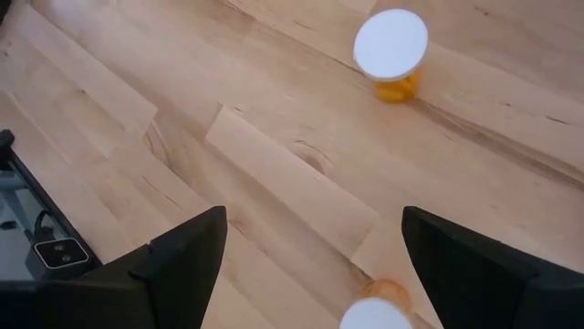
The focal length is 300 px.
Prompt: Camera-to-point x=438, y=167 range? I need it in cm. Number only.
Response: 22.7

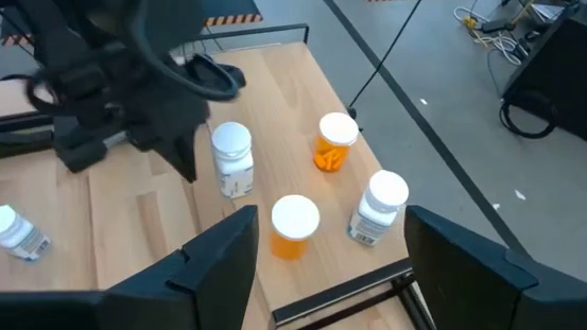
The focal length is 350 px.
Prompt: Camera-to-point x=467, y=89 range? I need it in cm. Number only.
Response: 215.5

